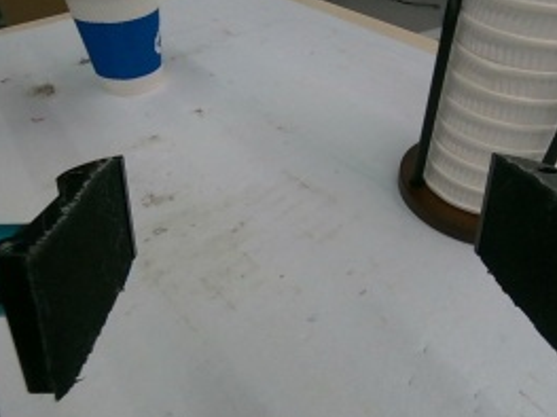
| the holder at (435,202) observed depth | 28.5 centimetres |
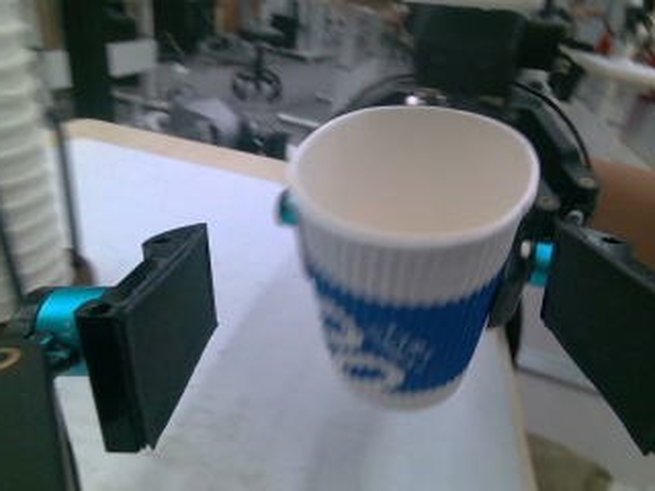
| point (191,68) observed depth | 338.6 centimetres |
